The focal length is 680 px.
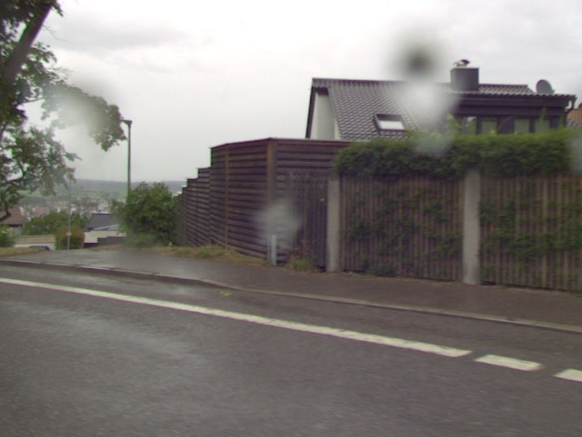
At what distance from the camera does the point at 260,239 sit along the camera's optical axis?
11.8 meters

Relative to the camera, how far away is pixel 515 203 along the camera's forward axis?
8.36 metres

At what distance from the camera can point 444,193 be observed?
9.10m

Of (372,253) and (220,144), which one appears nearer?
(372,253)

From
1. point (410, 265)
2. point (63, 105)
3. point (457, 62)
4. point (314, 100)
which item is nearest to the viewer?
point (410, 265)

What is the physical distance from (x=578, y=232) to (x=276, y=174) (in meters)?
5.12

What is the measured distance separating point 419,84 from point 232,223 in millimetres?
17276

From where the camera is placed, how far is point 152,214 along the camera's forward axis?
1566 cm

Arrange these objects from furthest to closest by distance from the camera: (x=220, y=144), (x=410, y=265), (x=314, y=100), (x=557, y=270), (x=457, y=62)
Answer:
1. (x=314, y=100)
2. (x=457, y=62)
3. (x=220, y=144)
4. (x=410, y=265)
5. (x=557, y=270)

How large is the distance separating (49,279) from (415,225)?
5810 millimetres

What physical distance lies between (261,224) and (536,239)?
5.11m

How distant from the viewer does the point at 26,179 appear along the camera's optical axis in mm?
36649

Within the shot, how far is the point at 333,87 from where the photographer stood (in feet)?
90.2

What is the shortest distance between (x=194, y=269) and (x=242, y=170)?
7.31 ft

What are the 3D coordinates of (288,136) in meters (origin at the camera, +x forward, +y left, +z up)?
(11.25, 0.03, 1.34)

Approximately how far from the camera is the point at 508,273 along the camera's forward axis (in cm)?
846

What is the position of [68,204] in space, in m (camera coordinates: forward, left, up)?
(45.91, 14.55, 0.97)

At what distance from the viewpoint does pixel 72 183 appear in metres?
37.2

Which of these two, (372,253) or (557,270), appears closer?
(557,270)

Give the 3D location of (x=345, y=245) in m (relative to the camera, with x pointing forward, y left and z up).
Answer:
(10.45, -0.87, -0.41)

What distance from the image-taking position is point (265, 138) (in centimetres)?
1149

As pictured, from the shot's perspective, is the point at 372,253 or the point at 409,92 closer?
the point at 372,253

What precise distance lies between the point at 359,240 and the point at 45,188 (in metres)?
30.1
